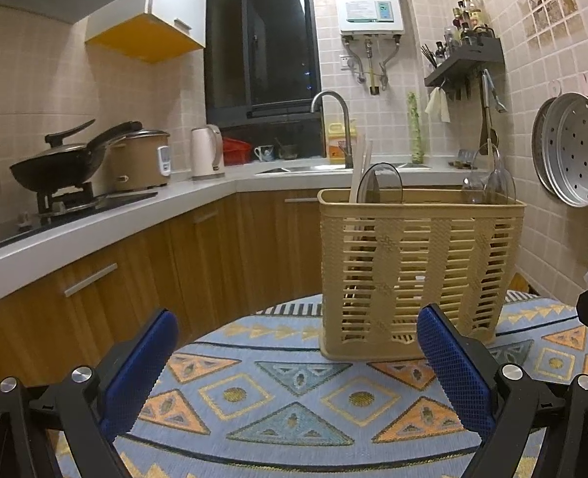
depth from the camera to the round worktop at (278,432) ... 189 mm
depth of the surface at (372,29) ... 1249 mm
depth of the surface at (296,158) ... 1697 mm
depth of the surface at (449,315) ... 245 mm
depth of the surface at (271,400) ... 221 mm
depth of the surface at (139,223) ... 585 mm
